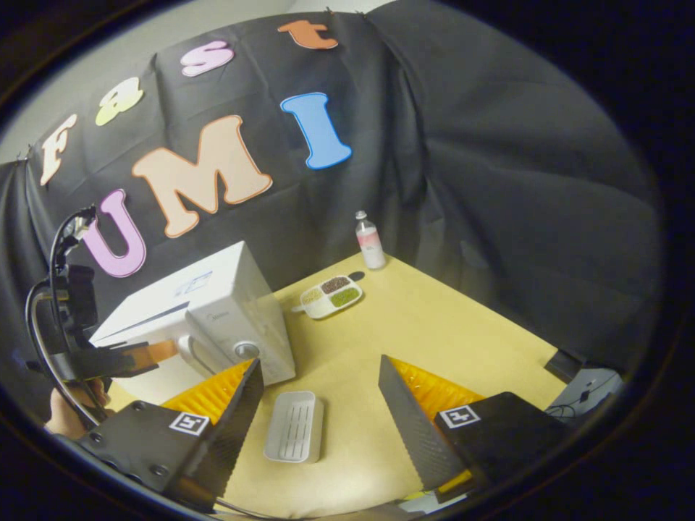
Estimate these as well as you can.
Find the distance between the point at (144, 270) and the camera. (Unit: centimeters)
approximately 52.2 cm
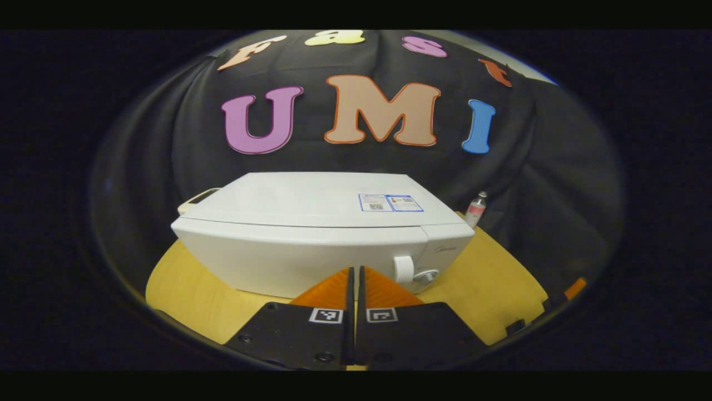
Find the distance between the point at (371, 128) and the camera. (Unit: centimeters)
approximately 48.3 cm
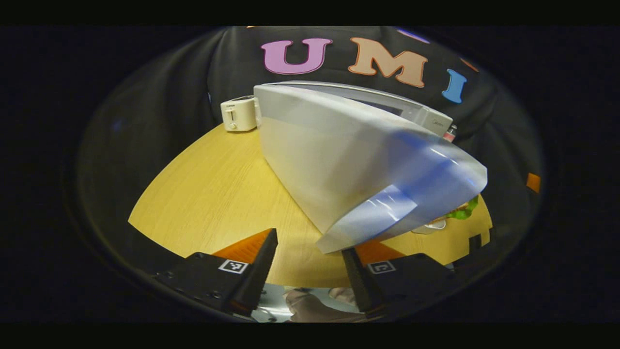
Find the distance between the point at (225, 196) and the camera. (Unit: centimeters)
approximately 30.3 cm
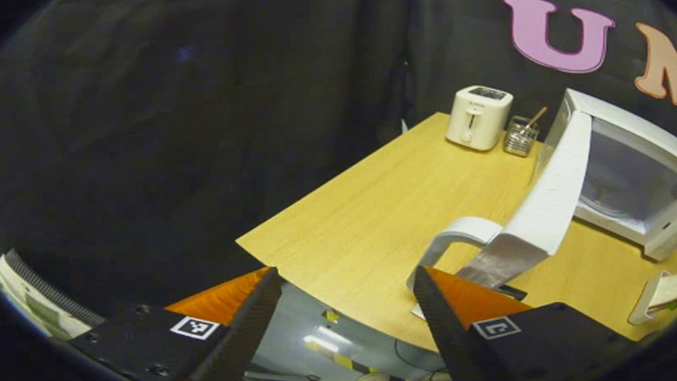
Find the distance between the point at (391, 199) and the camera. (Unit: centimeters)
approximately 44.6 cm
